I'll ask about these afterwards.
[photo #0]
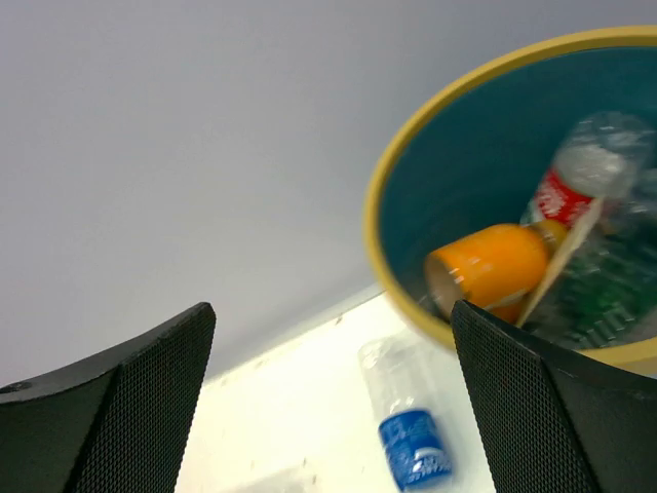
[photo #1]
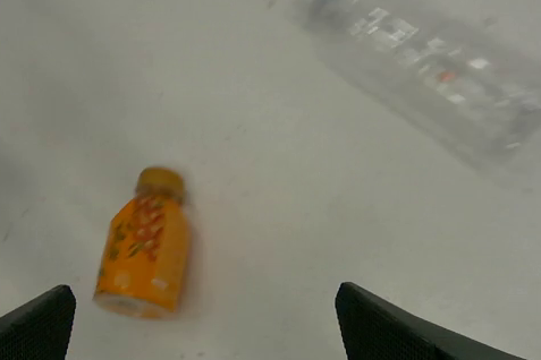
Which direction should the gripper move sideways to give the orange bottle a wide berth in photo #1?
right

